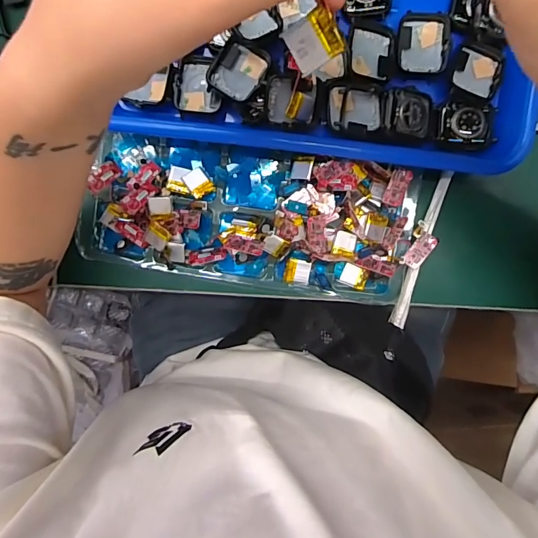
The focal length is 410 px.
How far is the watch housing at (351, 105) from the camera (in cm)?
29.6
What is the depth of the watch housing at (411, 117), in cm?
29.7
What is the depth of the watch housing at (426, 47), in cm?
30.0
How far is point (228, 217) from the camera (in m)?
0.306
